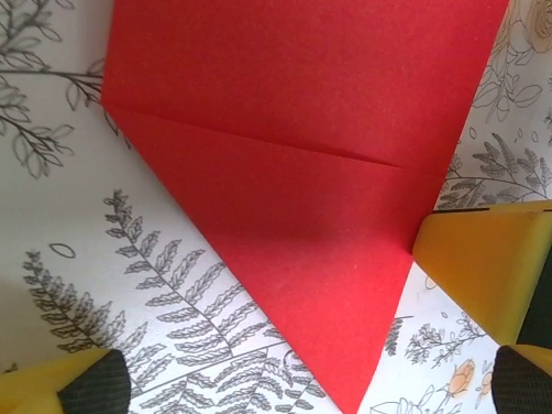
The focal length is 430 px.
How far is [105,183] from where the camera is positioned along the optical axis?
0.092 metres

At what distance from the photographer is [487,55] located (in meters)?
0.137

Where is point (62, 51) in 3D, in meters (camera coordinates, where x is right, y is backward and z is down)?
(-0.040, -0.083, -0.029)

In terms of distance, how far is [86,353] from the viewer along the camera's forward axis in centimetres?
8.9

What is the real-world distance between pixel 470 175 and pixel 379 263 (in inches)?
2.28

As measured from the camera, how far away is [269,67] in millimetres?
102

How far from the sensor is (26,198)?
0.086 metres

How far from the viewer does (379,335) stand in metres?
0.148

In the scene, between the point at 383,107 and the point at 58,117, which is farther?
the point at 383,107

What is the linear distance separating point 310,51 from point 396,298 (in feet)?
0.288

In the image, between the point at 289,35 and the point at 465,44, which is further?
the point at 465,44

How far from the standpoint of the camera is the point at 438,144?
0.446 feet

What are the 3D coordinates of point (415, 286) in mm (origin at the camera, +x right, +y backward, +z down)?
(53, -160, 30)

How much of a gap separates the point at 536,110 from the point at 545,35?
1.20 inches

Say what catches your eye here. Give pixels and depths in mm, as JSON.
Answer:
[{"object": "paper", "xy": [298, 109], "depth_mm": 108}]

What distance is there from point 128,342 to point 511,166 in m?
0.163

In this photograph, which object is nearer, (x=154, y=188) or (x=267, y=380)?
(x=154, y=188)

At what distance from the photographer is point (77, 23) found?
0.083 m
